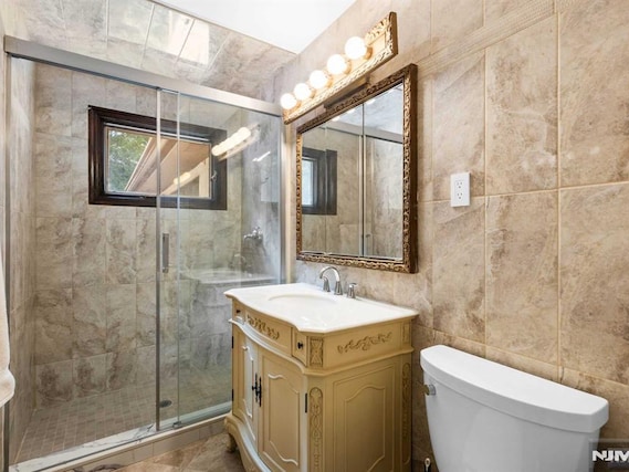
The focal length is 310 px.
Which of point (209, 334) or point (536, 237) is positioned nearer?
point (536, 237)

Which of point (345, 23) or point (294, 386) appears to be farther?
point (345, 23)

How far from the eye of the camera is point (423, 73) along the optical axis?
1.24m

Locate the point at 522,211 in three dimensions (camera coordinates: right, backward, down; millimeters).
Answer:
(616, -945, -72)

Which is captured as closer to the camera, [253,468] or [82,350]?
[253,468]

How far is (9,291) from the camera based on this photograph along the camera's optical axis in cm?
138

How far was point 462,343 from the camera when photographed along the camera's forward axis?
1101 millimetres

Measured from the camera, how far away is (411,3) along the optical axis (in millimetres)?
1293

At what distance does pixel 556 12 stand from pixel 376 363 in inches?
46.8

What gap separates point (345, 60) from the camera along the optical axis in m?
1.51

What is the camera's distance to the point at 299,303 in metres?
1.59

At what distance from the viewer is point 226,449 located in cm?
164

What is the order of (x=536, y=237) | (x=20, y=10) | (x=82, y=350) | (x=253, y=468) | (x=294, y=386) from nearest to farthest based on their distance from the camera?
(x=536, y=237), (x=294, y=386), (x=253, y=468), (x=20, y=10), (x=82, y=350)

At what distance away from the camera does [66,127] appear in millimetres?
2080

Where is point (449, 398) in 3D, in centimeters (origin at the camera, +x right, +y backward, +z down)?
(38, -89, 46)

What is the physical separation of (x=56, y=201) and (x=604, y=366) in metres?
2.82

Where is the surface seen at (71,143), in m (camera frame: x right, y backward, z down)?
(-1.68, -2.09, -0.64)

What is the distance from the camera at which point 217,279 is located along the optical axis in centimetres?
204

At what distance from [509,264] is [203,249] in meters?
1.65

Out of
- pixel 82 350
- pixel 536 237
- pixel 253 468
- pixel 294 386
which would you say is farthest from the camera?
pixel 82 350

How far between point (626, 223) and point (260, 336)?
46.5 inches

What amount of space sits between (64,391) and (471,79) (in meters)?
2.94

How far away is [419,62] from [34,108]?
2.35 metres
